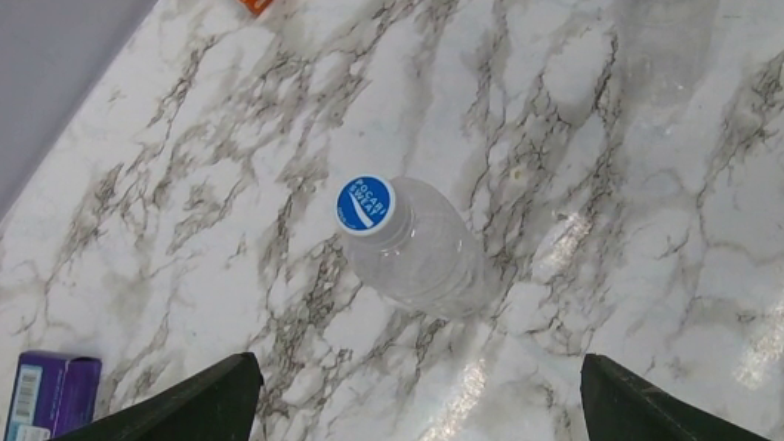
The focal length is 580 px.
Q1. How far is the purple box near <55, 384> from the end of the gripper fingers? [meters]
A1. It's 0.444 m.

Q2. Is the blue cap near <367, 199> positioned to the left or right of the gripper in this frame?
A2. From what I can see, left.

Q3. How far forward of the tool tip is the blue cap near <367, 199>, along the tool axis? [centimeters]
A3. 11.1 cm.

